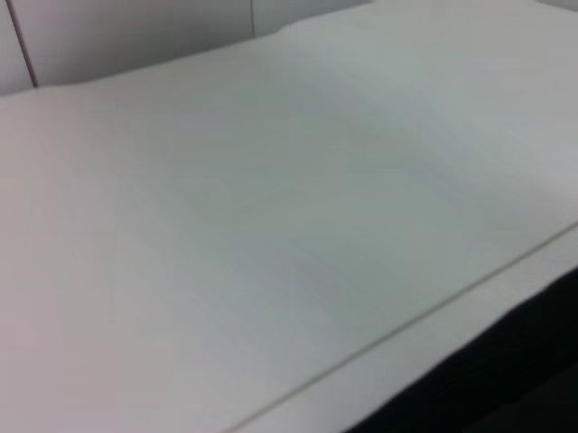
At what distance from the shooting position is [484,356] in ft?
1.170

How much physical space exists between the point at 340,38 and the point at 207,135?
33.0cm

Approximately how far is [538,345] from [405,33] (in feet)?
1.947

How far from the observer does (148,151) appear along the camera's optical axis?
58.5 centimetres

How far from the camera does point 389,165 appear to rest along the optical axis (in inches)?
21.40

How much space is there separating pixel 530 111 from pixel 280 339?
0.427 meters

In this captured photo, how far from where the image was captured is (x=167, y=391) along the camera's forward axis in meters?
0.348

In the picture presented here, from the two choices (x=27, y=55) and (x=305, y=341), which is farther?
(x=27, y=55)

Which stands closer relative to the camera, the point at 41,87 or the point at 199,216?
the point at 199,216

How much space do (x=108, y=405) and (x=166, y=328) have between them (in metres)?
0.065

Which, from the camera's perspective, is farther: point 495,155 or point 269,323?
point 495,155

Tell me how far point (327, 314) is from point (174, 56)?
0.560m

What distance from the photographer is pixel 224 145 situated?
0.587m

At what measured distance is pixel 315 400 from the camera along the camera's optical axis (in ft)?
1.108

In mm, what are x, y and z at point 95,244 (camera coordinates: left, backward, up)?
(157, -464, -20)

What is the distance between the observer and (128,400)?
0.343m

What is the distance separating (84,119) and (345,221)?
0.353 meters

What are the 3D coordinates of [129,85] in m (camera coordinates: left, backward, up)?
(0.199, -0.720, 0.175)

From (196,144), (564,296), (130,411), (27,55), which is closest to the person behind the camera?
(130,411)

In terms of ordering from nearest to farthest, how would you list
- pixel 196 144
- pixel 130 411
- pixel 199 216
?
1. pixel 130 411
2. pixel 199 216
3. pixel 196 144

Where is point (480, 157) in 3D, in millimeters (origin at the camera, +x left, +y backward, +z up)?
(-196, -549, 62)

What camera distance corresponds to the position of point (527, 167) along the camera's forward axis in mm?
533

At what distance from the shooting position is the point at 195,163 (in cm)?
56.1
